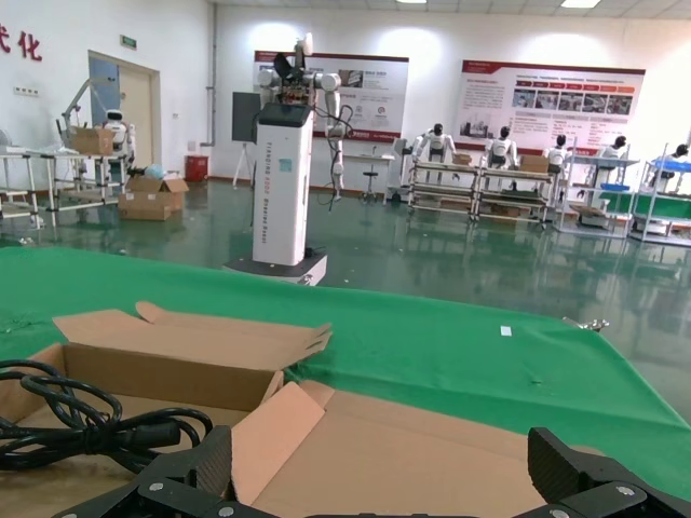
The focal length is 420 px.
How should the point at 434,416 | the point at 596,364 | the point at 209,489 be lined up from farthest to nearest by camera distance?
the point at 596,364 > the point at 434,416 > the point at 209,489

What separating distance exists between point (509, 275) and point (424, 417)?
3482mm

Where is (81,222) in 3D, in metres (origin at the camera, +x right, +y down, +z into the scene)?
(-2.719, -0.395, 4.281)

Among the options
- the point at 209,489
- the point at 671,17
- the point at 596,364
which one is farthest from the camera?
the point at 671,17

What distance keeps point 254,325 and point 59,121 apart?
213.72 inches

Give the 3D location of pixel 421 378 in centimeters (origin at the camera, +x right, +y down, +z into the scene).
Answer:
(9.5, 15.0, 54.2)

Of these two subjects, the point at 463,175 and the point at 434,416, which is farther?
the point at 463,175

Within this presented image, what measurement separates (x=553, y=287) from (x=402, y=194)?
10.688 feet

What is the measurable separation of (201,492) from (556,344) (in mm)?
663

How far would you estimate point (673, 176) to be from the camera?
196.81 inches

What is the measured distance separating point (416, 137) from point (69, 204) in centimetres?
465.1

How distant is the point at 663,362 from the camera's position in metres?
2.392

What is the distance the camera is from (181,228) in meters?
4.410

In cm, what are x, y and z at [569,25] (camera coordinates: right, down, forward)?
(302.8, -322.9, 571.1)

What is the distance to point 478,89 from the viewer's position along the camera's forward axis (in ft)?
19.960

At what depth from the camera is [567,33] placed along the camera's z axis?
5.744 meters

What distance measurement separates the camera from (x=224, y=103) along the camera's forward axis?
268.49 inches

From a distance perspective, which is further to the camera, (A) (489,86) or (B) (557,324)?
(A) (489,86)

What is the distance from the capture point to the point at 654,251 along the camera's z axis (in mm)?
4842

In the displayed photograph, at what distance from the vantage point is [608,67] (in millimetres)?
5730

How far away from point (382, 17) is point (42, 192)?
4.978 m

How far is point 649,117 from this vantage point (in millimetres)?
5730

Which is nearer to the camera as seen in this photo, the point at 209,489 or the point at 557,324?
the point at 209,489
